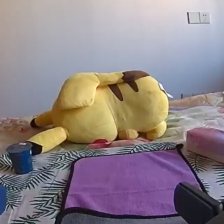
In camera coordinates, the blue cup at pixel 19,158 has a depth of 24 inches.
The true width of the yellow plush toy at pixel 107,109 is 8 inches.
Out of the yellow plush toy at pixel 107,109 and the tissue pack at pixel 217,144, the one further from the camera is the yellow plush toy.
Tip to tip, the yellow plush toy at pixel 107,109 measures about 15 inches.
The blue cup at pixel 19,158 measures 2 inches across.
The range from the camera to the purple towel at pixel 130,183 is 21 inches.
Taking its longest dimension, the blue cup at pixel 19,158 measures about 3 inches.
